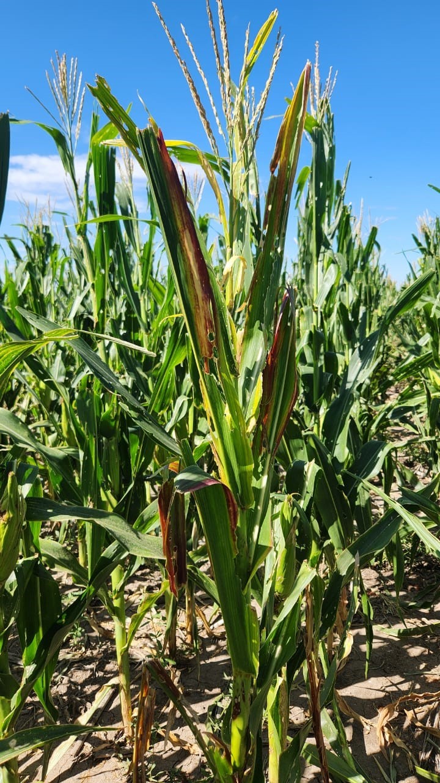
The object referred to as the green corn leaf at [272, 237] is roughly 0.81 metres long.
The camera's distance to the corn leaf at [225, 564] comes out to 1.45 metres.
